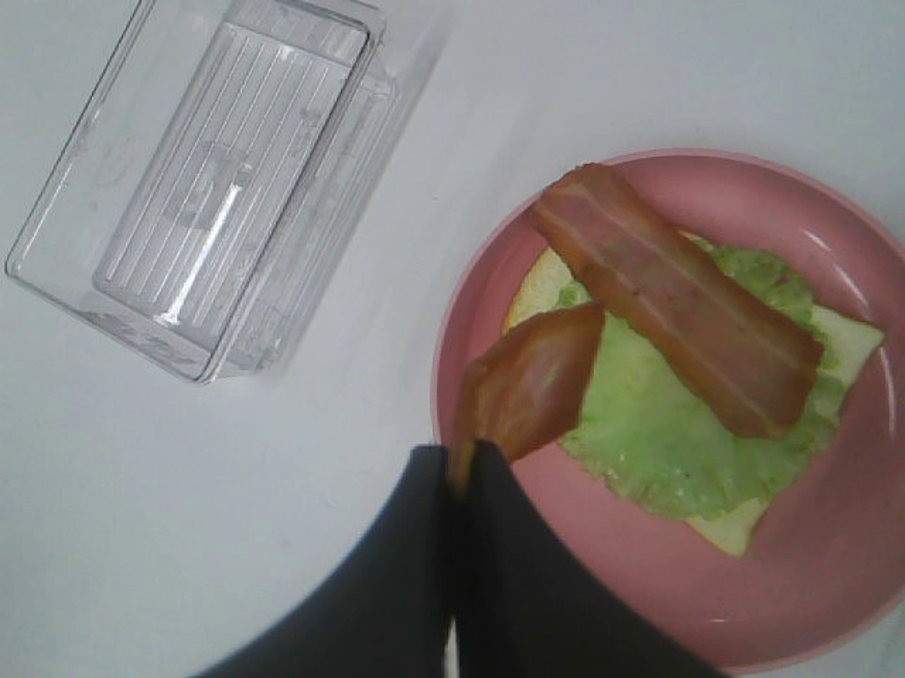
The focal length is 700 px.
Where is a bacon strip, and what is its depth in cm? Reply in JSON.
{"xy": [737, 352], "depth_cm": 27.9}
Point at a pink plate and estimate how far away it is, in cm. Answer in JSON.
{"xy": [822, 572], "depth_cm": 28.1}
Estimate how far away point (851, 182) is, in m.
0.309
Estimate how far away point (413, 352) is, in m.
0.343
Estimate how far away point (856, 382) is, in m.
0.282
